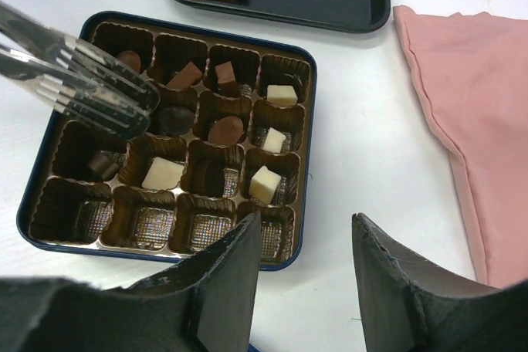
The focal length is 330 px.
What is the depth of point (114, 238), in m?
0.237
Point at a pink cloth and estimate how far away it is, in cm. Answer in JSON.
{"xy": [526, 84], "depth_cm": 35.1}
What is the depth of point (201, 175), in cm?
26.4
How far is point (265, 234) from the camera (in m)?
0.282
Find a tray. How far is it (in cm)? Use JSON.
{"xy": [85, 215], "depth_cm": 25.9}
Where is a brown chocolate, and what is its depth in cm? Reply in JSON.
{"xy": [187, 78], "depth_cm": 28.8}
